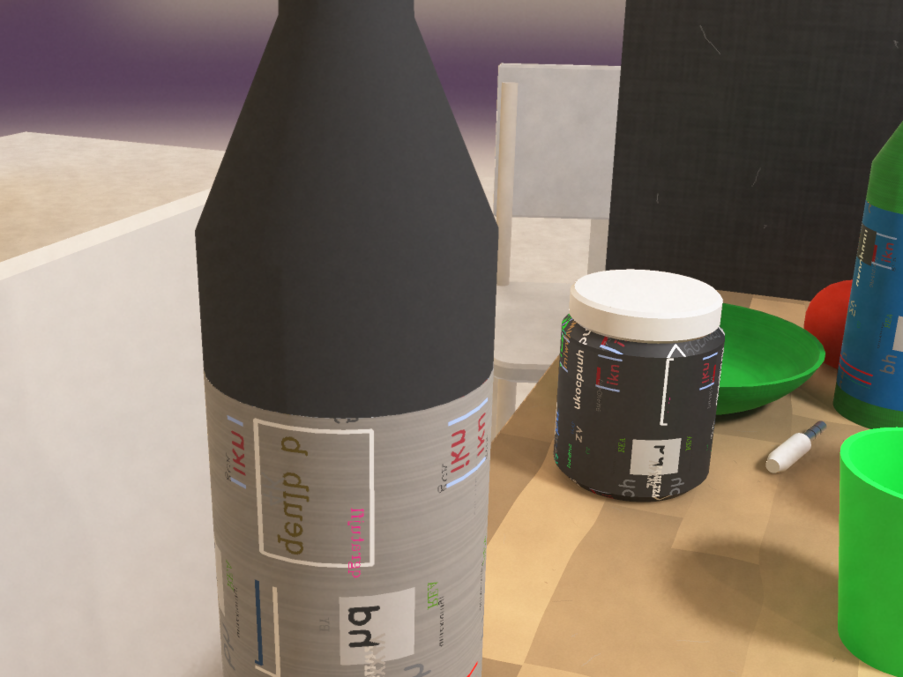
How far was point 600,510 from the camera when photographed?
506 mm

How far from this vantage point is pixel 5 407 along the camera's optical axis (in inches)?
18.82

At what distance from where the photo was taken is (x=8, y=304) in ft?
1.543

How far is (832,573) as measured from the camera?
1.507 ft

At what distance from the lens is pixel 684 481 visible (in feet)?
1.676

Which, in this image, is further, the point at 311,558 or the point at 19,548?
the point at 19,548

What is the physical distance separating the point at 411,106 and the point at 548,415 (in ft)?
1.275

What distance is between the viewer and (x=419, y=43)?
0.803ft

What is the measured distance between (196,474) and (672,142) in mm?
442

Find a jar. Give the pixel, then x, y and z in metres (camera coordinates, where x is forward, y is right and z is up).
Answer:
[638, 383], at (0.487, 0.087, -0.021)

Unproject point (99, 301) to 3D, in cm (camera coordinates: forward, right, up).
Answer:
(53.0, -17.8, 1.9)

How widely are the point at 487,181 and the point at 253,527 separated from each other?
15.743 ft

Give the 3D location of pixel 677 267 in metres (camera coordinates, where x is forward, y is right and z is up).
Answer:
(0.850, 0.183, 0.057)

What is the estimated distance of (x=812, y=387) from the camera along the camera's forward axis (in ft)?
2.157

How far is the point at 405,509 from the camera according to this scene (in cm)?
25.5

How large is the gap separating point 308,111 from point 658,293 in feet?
1.006

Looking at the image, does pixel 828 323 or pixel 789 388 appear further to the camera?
pixel 828 323
